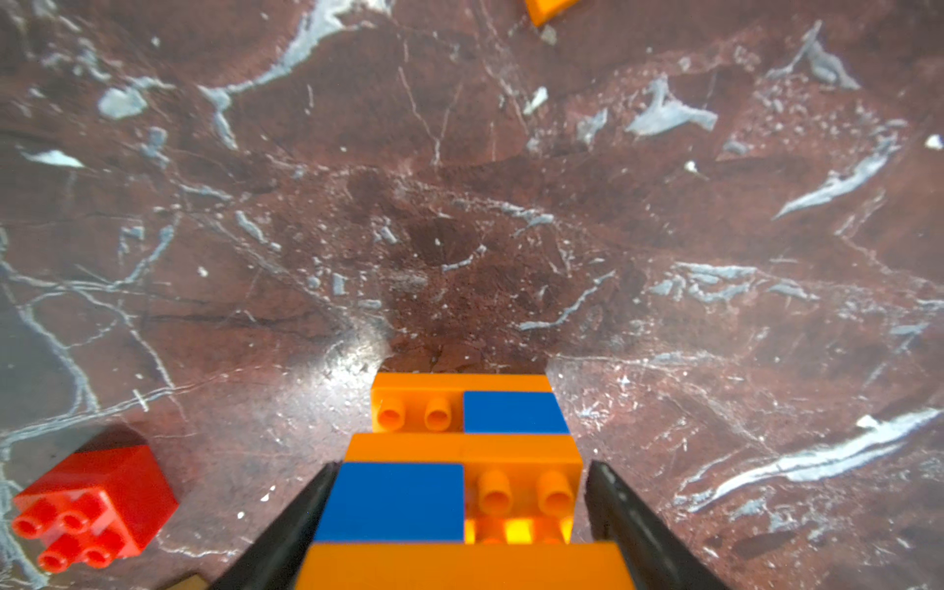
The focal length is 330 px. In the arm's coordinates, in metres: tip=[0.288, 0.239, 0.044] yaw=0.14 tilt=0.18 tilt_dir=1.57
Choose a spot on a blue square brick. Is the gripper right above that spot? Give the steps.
Blue square brick: pixel (391, 502)
Where the gripper would land: (466, 478)
Error right in the picture ≈ -0.017 m
Error up in the picture ≈ 0.010 m (as if seen from straight overhead; perspective puts the point's pixel below the landing spot)
Picture right, in the arm's axes = (cos(yaw), sin(yaw)) = (cos(0.14), sin(0.14)) = (0.990, 0.140)
Picture up, in the arm's axes = (-sin(yaw), cos(yaw)) = (-0.140, 0.990)
Move = error right · picture right + error up · picture up = -0.017 · (0.990, 0.140) + 0.010 · (-0.140, 0.990) = (-0.018, 0.008) m
Goal = tip + move = (0.288, 0.239) + (-0.018, 0.008) = (0.270, 0.247) m
Length of the move = √((-0.018)² + 0.008²) = 0.01970 m
Lined up (within 0.02 m)? 0.01970 < 0.02, so yes
